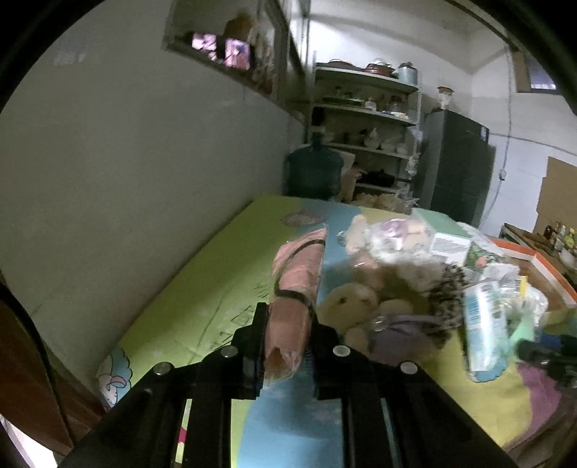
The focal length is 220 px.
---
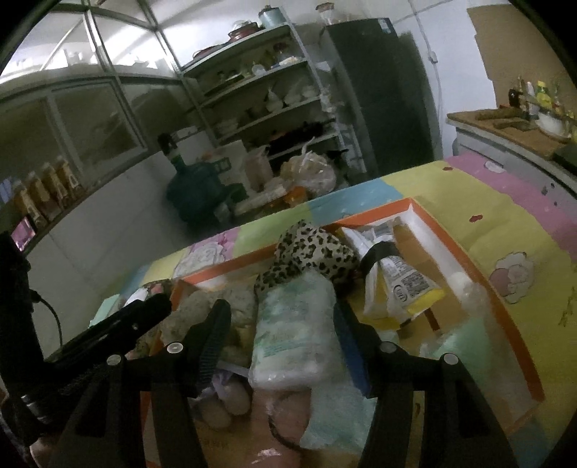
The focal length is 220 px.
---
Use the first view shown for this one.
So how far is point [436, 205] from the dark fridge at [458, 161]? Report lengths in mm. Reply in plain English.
That's roughly 480 millimetres.
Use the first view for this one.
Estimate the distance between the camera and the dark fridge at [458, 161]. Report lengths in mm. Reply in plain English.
Estimated at 1413 millimetres.
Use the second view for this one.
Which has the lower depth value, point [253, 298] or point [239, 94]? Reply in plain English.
Point [253, 298].
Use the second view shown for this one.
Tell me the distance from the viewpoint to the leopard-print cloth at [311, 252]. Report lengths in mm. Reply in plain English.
I'd estimate 193 millimetres.
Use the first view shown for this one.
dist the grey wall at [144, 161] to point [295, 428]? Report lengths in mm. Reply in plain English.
My estimate is 241 millimetres.
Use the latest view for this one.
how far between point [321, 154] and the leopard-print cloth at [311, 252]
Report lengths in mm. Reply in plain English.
Roughly 1863 millimetres in a straight line.
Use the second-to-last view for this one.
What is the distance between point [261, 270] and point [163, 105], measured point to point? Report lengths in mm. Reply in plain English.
Straight line: 213 millimetres.
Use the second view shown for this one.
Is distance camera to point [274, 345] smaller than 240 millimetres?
Yes
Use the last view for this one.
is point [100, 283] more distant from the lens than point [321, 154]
No
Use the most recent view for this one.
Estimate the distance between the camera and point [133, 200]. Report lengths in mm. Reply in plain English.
727 millimetres, roughly.
